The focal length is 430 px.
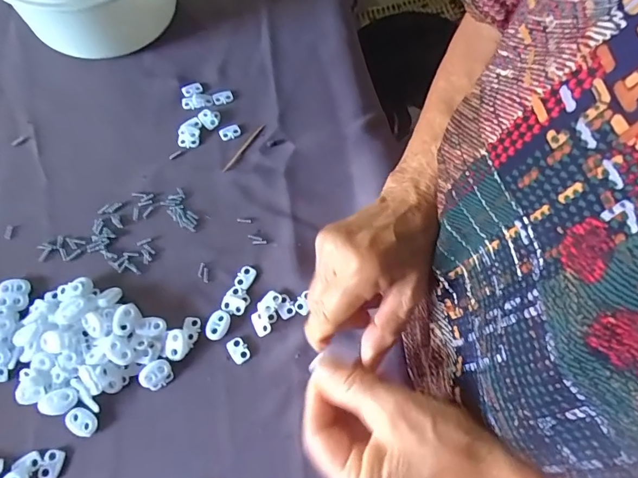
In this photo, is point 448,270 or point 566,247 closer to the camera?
point 566,247

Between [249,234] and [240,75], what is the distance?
0.168 m

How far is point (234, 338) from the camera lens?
32.9 cm

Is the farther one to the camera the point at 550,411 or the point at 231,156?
the point at 231,156

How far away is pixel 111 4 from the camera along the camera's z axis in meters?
0.352

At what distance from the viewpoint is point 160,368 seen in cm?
31.1

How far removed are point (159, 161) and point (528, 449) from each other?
344mm

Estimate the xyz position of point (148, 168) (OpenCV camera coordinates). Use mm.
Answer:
(-151, -62, 380)

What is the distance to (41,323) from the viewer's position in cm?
31.2

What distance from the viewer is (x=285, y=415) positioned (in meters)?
0.312

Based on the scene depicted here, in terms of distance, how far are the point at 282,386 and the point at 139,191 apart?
0.205m

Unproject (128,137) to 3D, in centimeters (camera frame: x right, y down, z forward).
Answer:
(-17.6, -9.4, 39.8)

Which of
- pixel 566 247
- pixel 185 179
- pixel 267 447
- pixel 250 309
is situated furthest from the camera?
pixel 185 179

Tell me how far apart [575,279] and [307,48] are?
0.353 metres

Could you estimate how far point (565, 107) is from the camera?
0.177 m

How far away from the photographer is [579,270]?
0.576 feet

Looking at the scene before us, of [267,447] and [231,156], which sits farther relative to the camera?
[231,156]

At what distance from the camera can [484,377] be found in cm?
23.2

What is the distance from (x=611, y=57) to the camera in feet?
0.520

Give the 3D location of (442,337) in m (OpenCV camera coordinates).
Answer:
(0.079, 0.063, 0.277)

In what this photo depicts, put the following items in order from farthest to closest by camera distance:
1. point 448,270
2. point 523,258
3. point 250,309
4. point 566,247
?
1. point 250,309
2. point 448,270
3. point 523,258
4. point 566,247

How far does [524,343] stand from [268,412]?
18.8 cm

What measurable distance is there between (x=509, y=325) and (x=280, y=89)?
0.306m
